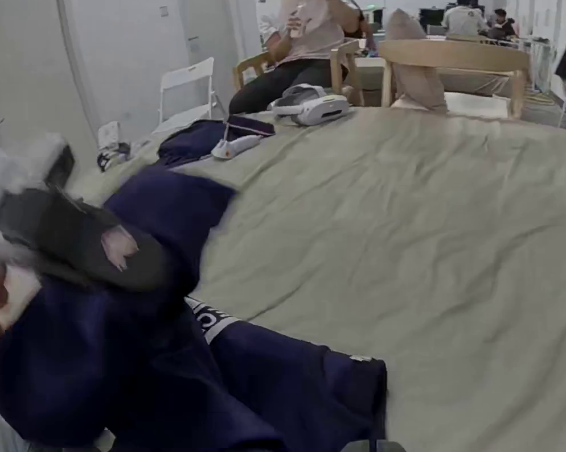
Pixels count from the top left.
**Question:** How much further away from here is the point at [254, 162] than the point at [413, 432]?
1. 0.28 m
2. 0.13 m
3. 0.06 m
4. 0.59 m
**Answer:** 4

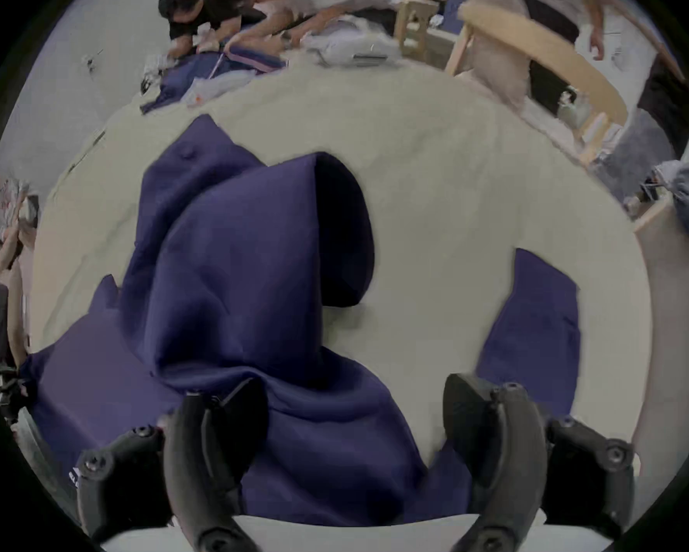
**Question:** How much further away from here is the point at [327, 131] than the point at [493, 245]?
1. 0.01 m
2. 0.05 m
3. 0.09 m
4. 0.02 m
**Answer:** 2

